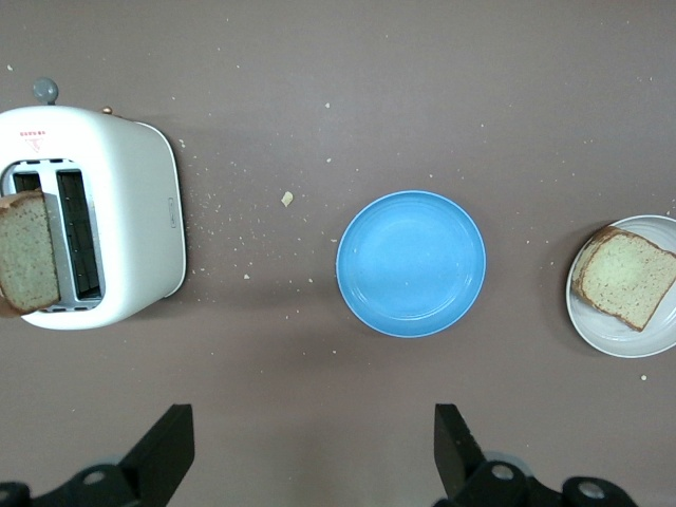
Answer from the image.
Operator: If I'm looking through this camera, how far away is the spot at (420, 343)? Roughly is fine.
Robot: 58 centimetres, roughly.
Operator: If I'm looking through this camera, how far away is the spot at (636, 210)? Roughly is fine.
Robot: 55 centimetres, roughly.
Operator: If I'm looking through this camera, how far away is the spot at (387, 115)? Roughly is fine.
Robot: 53 centimetres, roughly.
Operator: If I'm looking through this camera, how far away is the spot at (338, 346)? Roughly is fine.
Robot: 59 centimetres, roughly.
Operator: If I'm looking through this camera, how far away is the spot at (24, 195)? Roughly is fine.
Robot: 37 centimetres, roughly.
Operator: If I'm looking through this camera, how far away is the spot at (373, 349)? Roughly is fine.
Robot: 59 centimetres, roughly.
